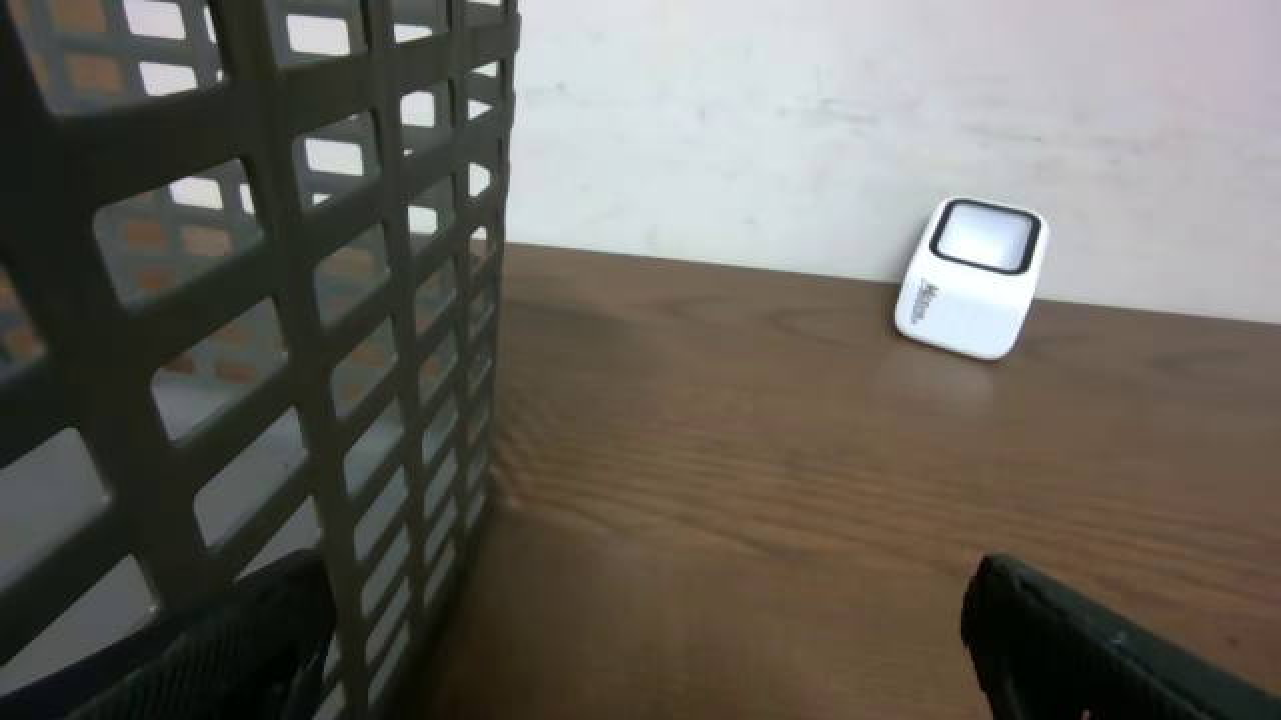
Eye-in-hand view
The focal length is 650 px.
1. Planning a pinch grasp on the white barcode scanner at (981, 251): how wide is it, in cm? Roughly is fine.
8 cm.
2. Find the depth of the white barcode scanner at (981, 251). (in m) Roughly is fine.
0.49 m.
